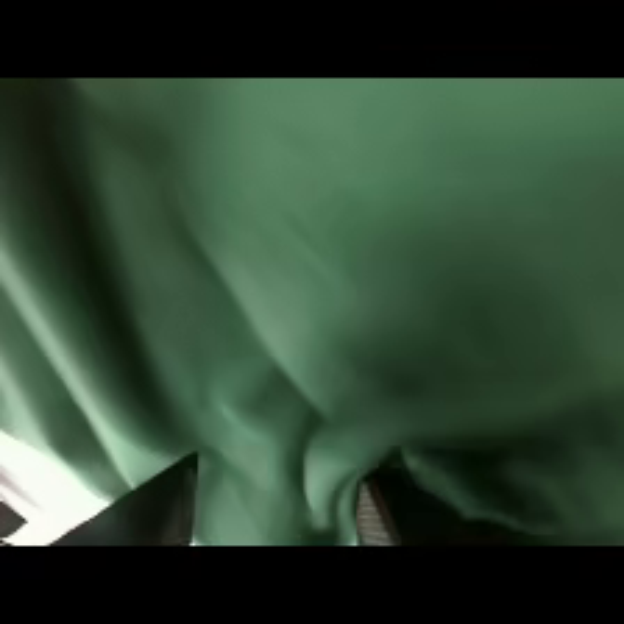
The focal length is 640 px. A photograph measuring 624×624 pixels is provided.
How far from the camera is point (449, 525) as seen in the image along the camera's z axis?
14.0 cm

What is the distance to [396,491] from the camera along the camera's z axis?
6.38 inches

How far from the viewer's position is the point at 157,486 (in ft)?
0.55
